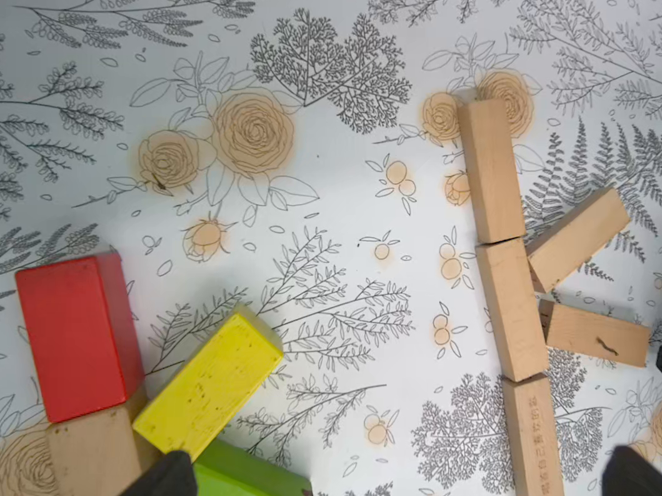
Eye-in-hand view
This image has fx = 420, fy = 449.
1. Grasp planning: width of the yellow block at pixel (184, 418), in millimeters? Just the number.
29
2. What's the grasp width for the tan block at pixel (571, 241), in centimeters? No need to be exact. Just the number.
3
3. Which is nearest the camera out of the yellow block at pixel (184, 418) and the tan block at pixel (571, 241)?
yellow block
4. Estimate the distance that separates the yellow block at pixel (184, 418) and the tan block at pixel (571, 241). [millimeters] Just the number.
220
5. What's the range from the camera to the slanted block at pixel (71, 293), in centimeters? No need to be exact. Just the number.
17
